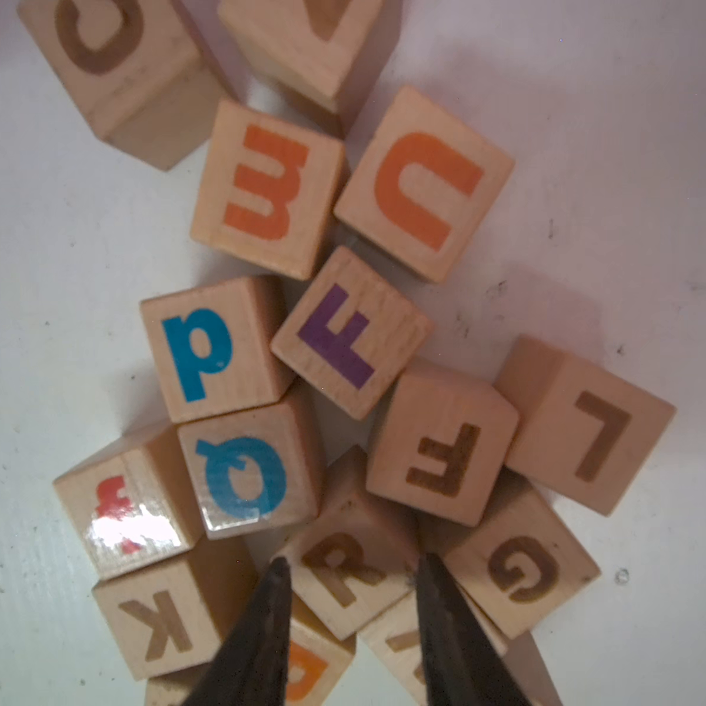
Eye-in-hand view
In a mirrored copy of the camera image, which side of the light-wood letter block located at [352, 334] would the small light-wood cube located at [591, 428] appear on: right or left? left
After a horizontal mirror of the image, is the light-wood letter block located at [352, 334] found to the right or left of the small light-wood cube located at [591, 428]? right
